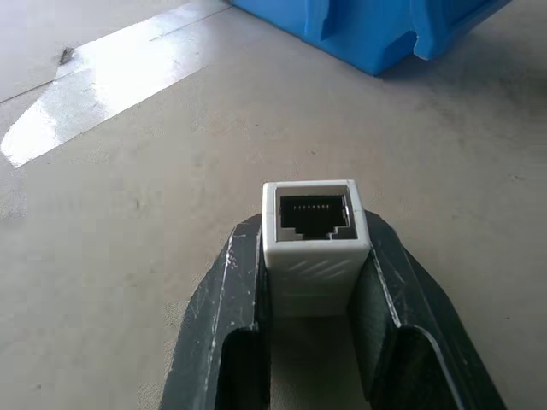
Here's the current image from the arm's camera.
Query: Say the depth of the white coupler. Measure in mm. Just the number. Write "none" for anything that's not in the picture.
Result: 67
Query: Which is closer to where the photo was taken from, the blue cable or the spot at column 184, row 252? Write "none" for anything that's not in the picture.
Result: none
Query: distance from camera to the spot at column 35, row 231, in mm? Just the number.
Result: 106
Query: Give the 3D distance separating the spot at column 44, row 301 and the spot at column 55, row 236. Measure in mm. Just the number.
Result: 22
